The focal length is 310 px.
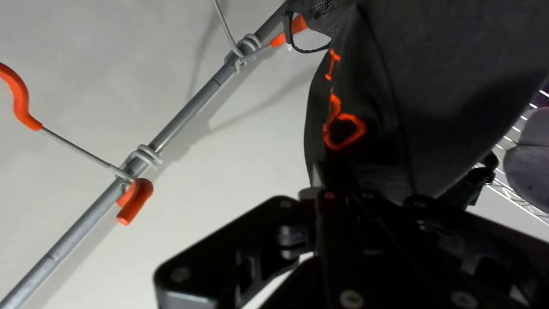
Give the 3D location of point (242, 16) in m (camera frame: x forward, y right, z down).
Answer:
(0.945, -0.104, -0.415)

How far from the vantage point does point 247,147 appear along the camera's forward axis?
0.831 m

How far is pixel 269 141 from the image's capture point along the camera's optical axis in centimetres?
85.1

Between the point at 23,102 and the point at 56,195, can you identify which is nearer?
the point at 23,102

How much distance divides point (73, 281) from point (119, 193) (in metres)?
0.236

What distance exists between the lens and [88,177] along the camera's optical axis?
723 millimetres

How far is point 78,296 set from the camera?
652 millimetres

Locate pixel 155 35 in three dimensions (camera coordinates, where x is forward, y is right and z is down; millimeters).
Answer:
(861, -333, -328)

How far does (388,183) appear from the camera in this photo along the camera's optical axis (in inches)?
5.92

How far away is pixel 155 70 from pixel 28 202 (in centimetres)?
42.0

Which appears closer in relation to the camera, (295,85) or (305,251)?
(305,251)

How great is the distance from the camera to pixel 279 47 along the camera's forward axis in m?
0.946

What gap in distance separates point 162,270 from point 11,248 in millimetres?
780

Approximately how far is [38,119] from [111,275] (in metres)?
0.400

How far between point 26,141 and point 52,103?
10.3 cm

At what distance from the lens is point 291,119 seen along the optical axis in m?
0.886

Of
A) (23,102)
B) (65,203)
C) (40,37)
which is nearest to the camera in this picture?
(23,102)

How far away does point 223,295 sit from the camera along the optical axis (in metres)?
0.087

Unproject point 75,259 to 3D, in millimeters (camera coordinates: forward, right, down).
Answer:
(668, -427, 222)

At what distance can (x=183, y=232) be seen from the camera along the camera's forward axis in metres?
0.736

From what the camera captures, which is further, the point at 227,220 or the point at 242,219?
the point at 227,220

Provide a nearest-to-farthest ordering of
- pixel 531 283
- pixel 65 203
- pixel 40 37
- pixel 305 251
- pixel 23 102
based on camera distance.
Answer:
pixel 531 283 < pixel 305 251 < pixel 23 102 < pixel 65 203 < pixel 40 37

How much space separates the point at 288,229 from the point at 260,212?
1.4 centimetres
